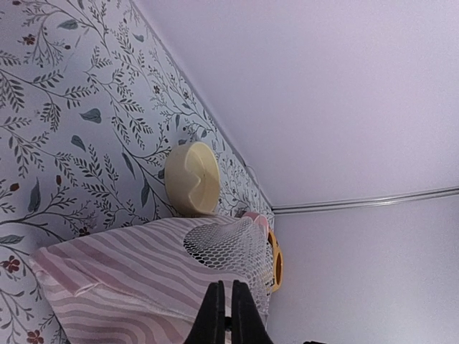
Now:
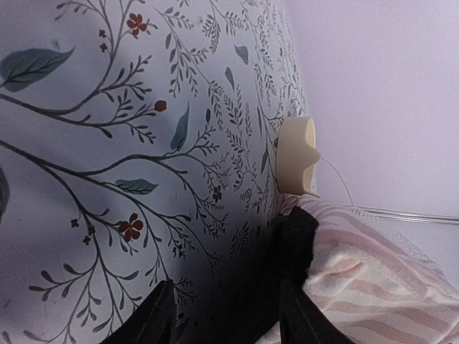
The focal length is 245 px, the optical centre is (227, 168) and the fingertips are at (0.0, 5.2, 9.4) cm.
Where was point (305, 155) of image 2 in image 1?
[186, 181]
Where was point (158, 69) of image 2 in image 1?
[8, 164]
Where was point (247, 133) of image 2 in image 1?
[112, 179]
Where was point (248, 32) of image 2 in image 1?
[98, 94]
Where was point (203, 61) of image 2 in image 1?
[45, 143]
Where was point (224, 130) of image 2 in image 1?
[79, 185]
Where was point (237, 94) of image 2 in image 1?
[90, 153]
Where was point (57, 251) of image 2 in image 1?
out of view
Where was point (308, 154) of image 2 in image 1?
[188, 180]
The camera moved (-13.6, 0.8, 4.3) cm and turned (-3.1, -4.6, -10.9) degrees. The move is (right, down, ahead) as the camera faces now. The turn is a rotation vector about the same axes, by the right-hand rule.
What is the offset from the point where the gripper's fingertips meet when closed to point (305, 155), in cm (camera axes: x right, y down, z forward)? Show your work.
Match in image 1: (186, 181)
Lens distortion: small
Without the rotation = (186, 181) rotated by (3.1, 4.6, 10.9) degrees = (205, 162)
Shift in x = 205 − 305 = -100 px
Pixels from centre = 205 − 227 = -22 px
Depth = (focal length × move right − pixels from centre × move ahead) ÷ shift = (245 × (-13.6) − (-22) × 4.3) ÷ (-100) = (-3332 − (-94.6)) ÷ (-100) = -3237.4 ÷ (-100) = 32.4 cm
Right of the camera ≈ 10.7 cm
Down from the camera ≈ -1.9 cm
Offset = (right, down, depth) − fingertips = (10.7, -1.9, 32.4) − (0.0, 5.2, 9.4) = (10.7, -7.1, 23.0) cm
Between the fingers? no
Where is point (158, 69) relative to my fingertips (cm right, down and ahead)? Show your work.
Match in image 1: (8, 164)
Lens distortion: too large to triangulate
Estimated depth ≈ 12.5 cm
Right of the camera ≈ -3.8 cm
Down from the camera ≈ -5.5 cm
Offset = (right, down, depth) − fingertips = (-3.8, -5.5, 12.5) − (0.0, 5.2, 9.4) = (-3.8, -10.7, 3.1) cm
Between the fingers? no
